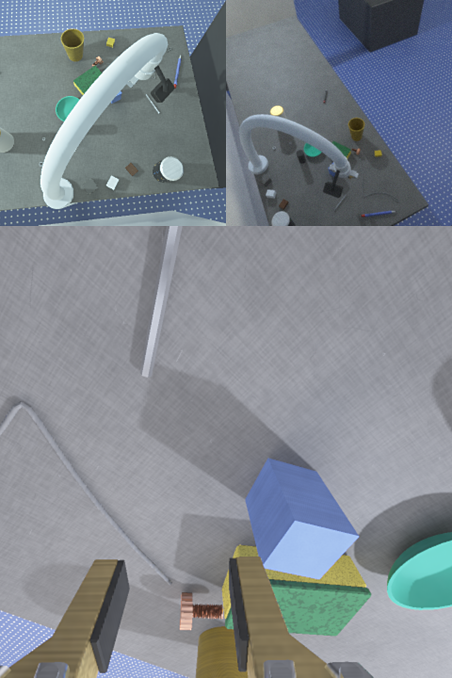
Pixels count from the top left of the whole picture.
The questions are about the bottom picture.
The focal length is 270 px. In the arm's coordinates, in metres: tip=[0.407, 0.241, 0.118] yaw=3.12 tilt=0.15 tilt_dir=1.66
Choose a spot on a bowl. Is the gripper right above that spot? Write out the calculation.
Bowl: pixel (444, 571)
Going straight down, the gripper lands at: (183, 446)
Offset right in the picture ≈ 0.218 m
Offset up in the picture ≈ -0.132 m
Picture right, in the arm's axes = (cos(yaw), sin(yaw)) = (cos(3.12), sin(3.12)) = (-1.000, 0.022)
Picture up, in the arm's axes = (-sin(yaw), cos(yaw)) = (-0.022, -1.000)
Move = offset right × picture right + offset up × picture up = 0.218 × (-1.000, 0.022) + (-0.132) × (-0.022, -1.000) = (-0.215, 0.137) m
New position = tip + move = (0.407, 0.241) + (-0.215, 0.137) = (0.192, 0.378) m
Distance to move = √((-0.215)² + 0.137²) = 0.255 m
Lined up (within 0.02 m)? 0.255 ≥ 0.02, so no
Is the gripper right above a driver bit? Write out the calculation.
Driver bit: pixel (160, 298)
Going straight down, the gripper lands at: (183, 446)
Offset right in the picture ≈ -0.006 m
Offset up in the picture ≈ 0.082 m
Picture right, in the arm's axes = (cos(yaw), sin(yaw)) = (cos(3.12), sin(3.12)) = (-1.000, 0.022)
Picture up, in the arm's axes = (-sin(yaw), cos(yaw)) = (-0.022, -1.000)
Move = offset right × picture right + offset up × picture up = -0.006 × (-1.000, 0.022) + 0.082 × (-0.022, -1.000) = (0.004, -0.082) m
New position = tip + move = (0.407, 0.241) + (0.004, -0.082) = (0.411, 0.159) m
Distance to move = √(0.004² + (-0.082)²) = 0.082 m
Lined up (within 0.02 m)? 0.082 ≥ 0.02, so no
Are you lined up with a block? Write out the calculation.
Block: pixel (297, 521)
Going straight down, the gripper lands at: (183, 446)
Offset right in the picture ≈ 0.055 m
Offset up in the picture ≈ -0.011 m
Picture right, in the arm's axes = (cos(yaw), sin(yaw)) = (cos(3.12), sin(3.12)) = (-1.000, 0.022)
Picture up, in the arm's axes = (-sin(yaw), cos(yaw)) = (-0.022, -1.000)
Move = offset right × picture right + offset up × picture up = 0.055 × (-1.000, 0.022) + (-0.011) × (-0.022, -1.000) = (-0.055, 0.012) m
New position = tip + move = (0.407, 0.241) + (-0.055, 0.012) = (0.352, 0.253) m
Distance to move = √((-0.055)² + 0.012²) = 0.056 m
Lined up (within 0.02 m)? 0.056 ≥ 0.02, so no
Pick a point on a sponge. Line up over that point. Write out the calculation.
Sponge: pixel (311, 596)
Going straight down, the gripper lands at: (183, 446)
Offset right in the picture ≈ 0.087 m
Offset up in the picture ≈ -0.110 m
Picture right, in the arm's axes = (cos(yaw), sin(yaw)) = (cos(3.12), sin(3.12)) = (-1.000, 0.022)
Picture up, in the arm's axes = (-sin(yaw), cos(yaw)) = (-0.022, -1.000)
Move = offset right × picture right + offset up × picture up = 0.087 × (-1.000, 0.022) + (-0.110) × (-0.022, -1.000) = (-0.085, 0.112) m
New position = tip + move = (0.407, 0.241) + (-0.085, 0.112) = (0.322, 0.353) m
Distance to move = √((-0.085)² + 0.112²) = 0.141 m
Lined up before the move (within 0.02 m)? 0.141 ≥ 0.02, so no
